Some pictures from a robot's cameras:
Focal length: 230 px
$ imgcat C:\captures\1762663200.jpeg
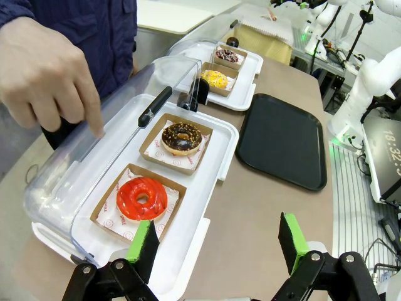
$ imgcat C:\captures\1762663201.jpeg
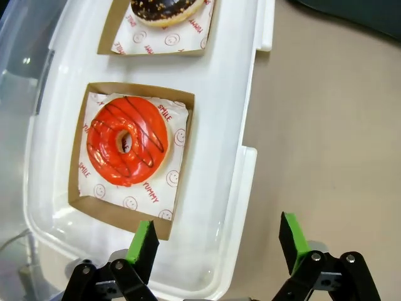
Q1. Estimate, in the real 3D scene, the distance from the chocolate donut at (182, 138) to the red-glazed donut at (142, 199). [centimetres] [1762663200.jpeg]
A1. 17.5 cm

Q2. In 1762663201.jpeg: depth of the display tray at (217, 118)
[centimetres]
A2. 23.0 cm

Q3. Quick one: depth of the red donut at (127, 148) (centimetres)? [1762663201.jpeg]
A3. 23.0 cm

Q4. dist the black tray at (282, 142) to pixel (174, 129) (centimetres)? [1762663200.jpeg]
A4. 30.9 cm

